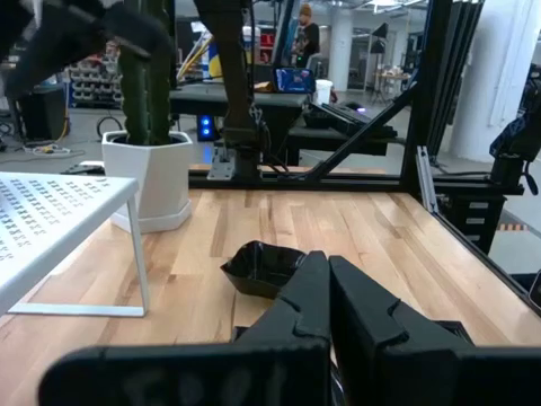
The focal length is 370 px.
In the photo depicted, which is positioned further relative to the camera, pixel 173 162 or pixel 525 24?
pixel 525 24

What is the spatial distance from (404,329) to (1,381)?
424 mm

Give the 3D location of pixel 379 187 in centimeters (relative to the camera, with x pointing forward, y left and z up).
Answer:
(85.8, -26.1, 3.6)

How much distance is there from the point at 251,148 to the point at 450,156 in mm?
3540

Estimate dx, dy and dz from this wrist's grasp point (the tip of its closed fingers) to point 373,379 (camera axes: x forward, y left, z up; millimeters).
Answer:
(-45, 0, -11)

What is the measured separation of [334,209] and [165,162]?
13.20 inches

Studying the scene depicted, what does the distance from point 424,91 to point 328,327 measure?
85.0 cm

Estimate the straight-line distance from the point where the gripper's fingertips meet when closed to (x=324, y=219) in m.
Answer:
0.594

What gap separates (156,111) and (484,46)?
145.52 inches

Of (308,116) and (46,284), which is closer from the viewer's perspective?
(46,284)

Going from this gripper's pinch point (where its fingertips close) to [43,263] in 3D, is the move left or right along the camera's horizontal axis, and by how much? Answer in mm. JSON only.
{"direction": "left", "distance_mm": 162}

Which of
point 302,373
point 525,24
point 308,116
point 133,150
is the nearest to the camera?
point 302,373

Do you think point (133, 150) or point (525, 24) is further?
point (525, 24)

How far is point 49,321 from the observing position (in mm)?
427

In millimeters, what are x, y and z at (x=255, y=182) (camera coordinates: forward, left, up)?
(847, 33, 48)

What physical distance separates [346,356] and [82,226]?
10.17 inches

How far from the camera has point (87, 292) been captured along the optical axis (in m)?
0.477

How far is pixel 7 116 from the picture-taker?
12.382 ft

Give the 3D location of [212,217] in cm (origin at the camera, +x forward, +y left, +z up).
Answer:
(68.5, 10.6, -2.6)

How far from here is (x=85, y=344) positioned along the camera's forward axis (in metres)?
0.392

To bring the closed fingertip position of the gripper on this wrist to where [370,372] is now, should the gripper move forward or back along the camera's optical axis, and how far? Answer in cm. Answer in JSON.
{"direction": "back", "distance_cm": 4.3}

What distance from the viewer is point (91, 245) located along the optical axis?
586 mm

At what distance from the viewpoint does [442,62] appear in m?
0.763

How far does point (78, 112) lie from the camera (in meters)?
4.655

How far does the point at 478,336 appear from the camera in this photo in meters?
0.422

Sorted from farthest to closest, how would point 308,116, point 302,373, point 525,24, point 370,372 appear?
point 525,24 > point 308,116 > point 370,372 > point 302,373

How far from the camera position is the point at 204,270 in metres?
0.530
